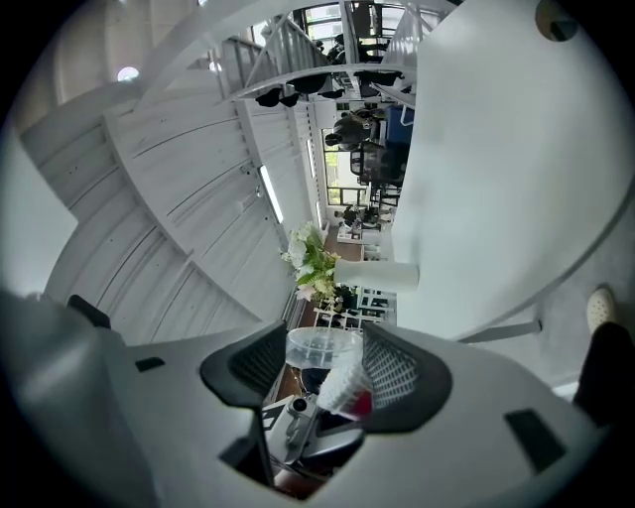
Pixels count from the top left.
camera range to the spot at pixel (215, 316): 6.5 feet
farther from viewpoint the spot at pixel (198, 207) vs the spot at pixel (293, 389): The spot at pixel (293, 389)
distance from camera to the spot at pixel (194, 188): 4.9 feet
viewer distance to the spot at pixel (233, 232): 7.5 feet
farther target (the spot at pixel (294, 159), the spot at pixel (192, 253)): The spot at pixel (294, 159)
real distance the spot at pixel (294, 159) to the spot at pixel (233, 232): 9.1 feet
